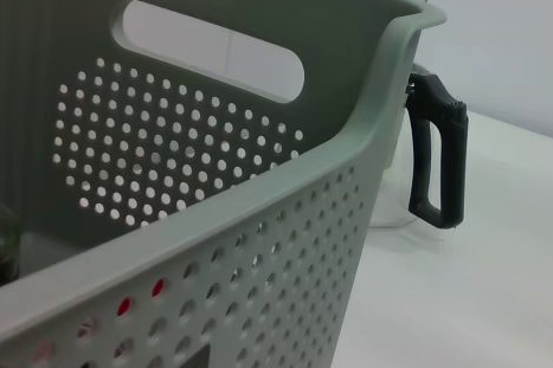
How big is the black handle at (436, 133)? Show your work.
Physical size ≈ 10.5 cm
Endpoints: (436, 77), (436, 226)
Size in pixels = 226 − 77 = 149 px
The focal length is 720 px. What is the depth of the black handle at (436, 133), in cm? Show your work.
Depth = focal length × physical size ÷ size in pixels = 720 × 10.5 ÷ 149 = 50.7 cm
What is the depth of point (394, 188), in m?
0.603
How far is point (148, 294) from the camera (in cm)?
15.6
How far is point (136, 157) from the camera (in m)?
0.387
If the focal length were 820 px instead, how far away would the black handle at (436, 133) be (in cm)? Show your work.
Depth = focal length × physical size ÷ size in pixels = 820 × 10.5 ÷ 149 = 57.8 cm
